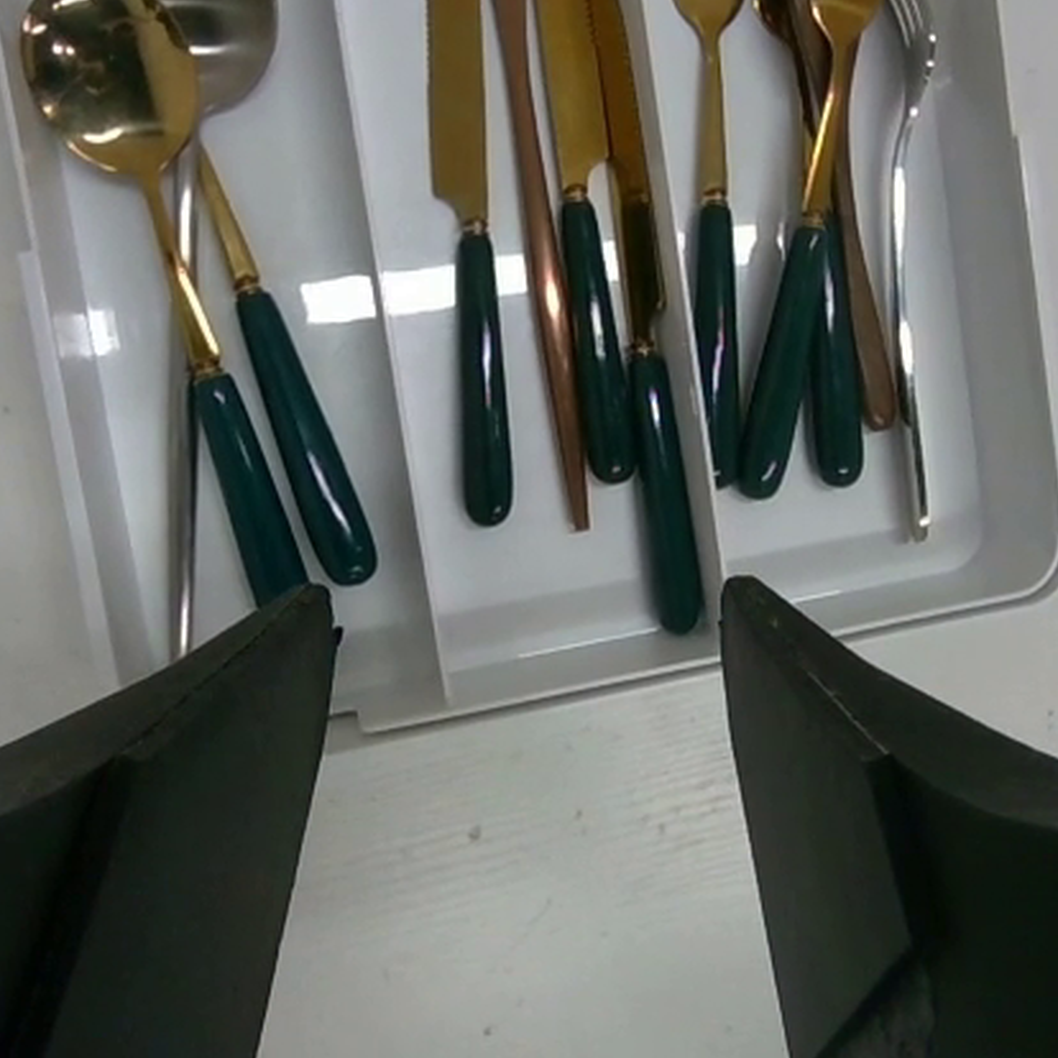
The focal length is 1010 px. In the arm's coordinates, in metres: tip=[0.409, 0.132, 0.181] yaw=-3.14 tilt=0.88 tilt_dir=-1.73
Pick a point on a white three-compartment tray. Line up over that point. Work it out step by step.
White three-compartment tray: pixel (532, 606)
Spot straight below the gripper: (453, 537)
Offset right in the image ≈ 0.023 m
Offset up in the image ≈ -0.021 m
Image right, in the arm's axes = (cos(yaw), sin(yaw)) = (cos(-3.14), sin(-3.14)) = (-1.000, -0.002)
Image up, in the arm's axes = (-sin(yaw), cos(yaw)) = (0.002, -1.000)
Move = offset right · image right + offset up · image up = 0.023 · (-1.000, -0.002) + (-0.021) · (0.002, -1.000) = (-0.023, 0.021) m
New position = tip + move = (0.409, 0.132) + (-0.023, 0.021) = (0.386, 0.153) m
Distance to move = √((-0.023)² + 0.021²) = 0.031 m
Lined up before moving (within 0.02 m)? 0.031 ≥ 0.02, so no
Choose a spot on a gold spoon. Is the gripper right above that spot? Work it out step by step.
Gold spoon: pixel (111, 70)
Spot straight below the gripper: (453, 537)
Offset right in the image ≈ -0.084 m
Offset up in the image ≈ 0.117 m
Image right, in the arm's axes = (cos(yaw), sin(yaw)) = (cos(-3.14), sin(-3.14)) = (-1.000, -0.002)
Image up, in the arm's axes = (-sin(yaw), cos(yaw)) = (0.002, -1.000)
Move = offset right · image right + offset up · image up = -0.084 · (-1.000, -0.002) + 0.117 · (0.002, -1.000) = (0.084, -0.117) m
New position = tip + move = (0.409, 0.132) + (0.084, -0.117) = (0.493, 0.015) m
Distance to move = √(0.084² + (-0.117)²) = 0.144 m
Lined up (within 0.02 m)? 0.144 ≥ 0.02, so no
